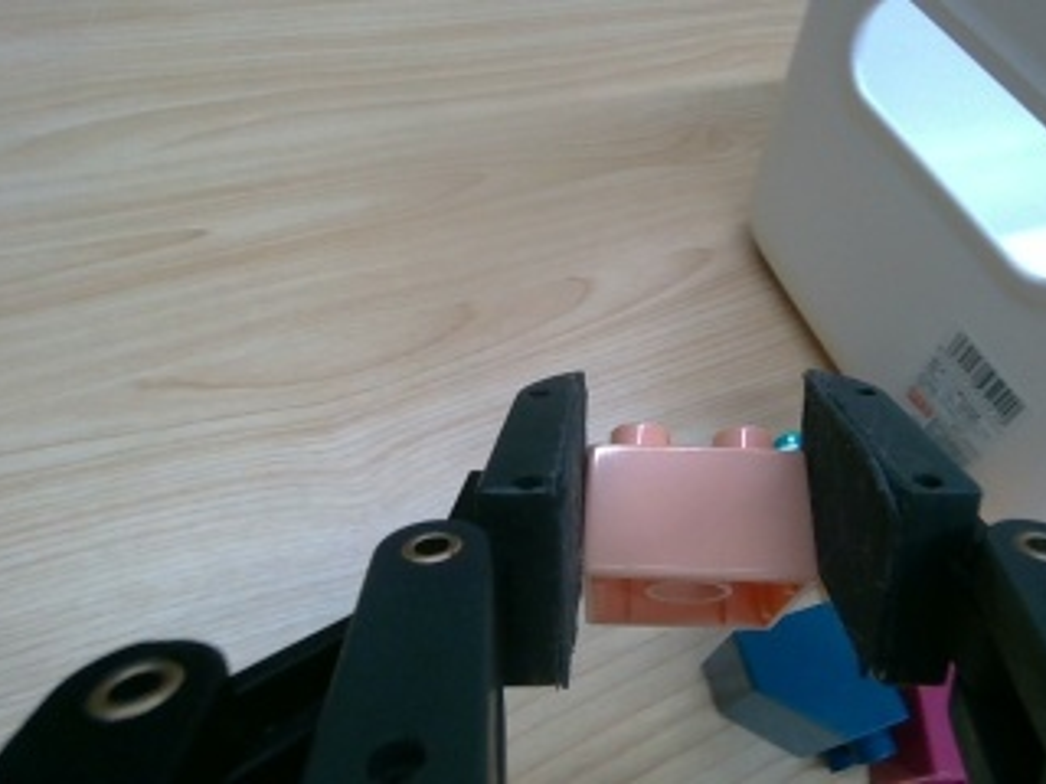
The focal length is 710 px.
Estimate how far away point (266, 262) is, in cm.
23.5
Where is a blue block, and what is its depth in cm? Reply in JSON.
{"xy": [799, 687], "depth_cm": 15.4}
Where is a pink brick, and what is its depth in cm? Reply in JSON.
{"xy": [691, 524], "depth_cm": 9.8}
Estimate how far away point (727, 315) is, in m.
0.252
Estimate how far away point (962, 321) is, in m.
0.174
